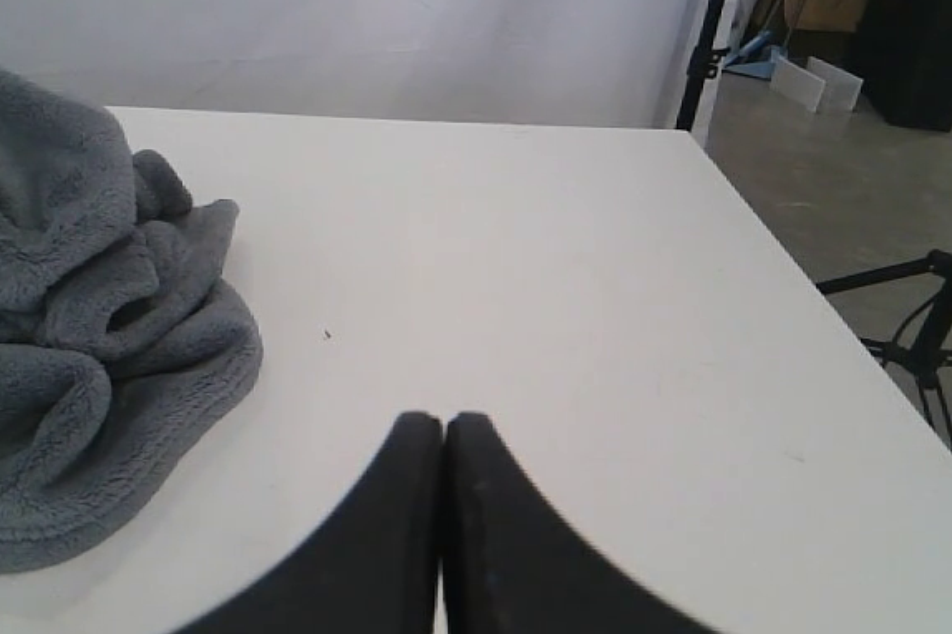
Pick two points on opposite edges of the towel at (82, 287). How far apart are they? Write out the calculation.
Real size ≈ 19.5 cm
Endpoints: (82, 105), (82, 551)
Size in pixels = 551 − 105 = 446 px
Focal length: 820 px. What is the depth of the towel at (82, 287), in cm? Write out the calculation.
Depth = focal length × real size ÷ size in pixels = 820 × 19.5 ÷ 446 = 35.9 cm
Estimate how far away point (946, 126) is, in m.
3.336
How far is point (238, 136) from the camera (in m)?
0.639
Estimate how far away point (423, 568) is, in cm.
7.7
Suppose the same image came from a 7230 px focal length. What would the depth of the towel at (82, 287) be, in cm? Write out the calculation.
Depth = focal length × real size ÷ size in pixels = 7230 × 19.5 ÷ 446 = 316.1 cm
